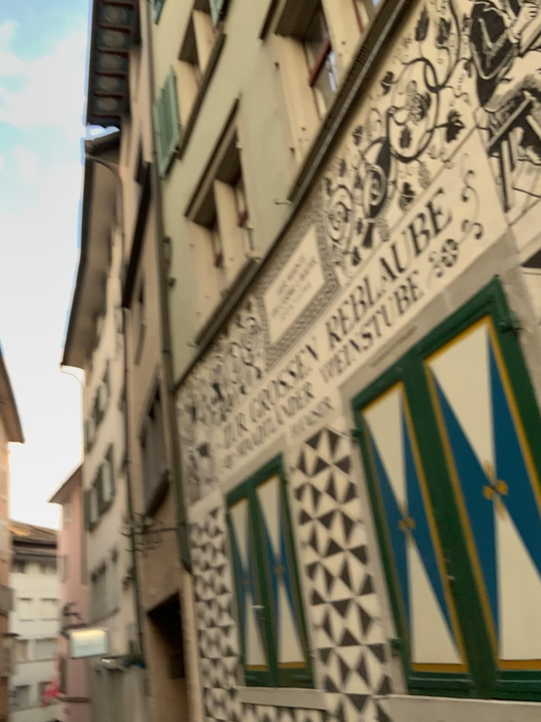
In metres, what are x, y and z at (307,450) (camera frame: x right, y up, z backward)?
(0.25, -0.60, -4.58)

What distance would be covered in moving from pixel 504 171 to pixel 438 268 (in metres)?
0.58

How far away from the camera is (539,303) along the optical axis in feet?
8.33

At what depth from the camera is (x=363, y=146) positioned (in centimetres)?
382

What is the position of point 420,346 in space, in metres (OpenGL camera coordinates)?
(0.73, 0.07, -3.30)

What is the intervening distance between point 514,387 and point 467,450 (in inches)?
15.7

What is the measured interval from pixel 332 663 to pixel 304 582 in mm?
545

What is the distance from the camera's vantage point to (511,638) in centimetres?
267

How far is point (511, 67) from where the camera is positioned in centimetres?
264

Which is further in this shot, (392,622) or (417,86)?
(392,622)

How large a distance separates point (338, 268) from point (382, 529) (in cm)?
158

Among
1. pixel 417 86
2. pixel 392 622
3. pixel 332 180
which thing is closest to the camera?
pixel 417 86

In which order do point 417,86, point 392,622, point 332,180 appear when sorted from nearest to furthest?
point 417,86
point 392,622
point 332,180

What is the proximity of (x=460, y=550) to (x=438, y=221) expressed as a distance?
1495 millimetres

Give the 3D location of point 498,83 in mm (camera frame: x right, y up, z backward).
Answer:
(919, 1115, -2711)

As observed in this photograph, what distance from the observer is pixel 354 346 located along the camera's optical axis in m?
3.97

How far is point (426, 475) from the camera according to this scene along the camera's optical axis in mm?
3233

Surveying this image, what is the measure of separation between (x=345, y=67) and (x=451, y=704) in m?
3.48

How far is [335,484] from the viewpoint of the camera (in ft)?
13.8

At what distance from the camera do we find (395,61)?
11.4 ft

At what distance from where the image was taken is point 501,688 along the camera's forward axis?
274 centimetres

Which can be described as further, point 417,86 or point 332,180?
point 332,180
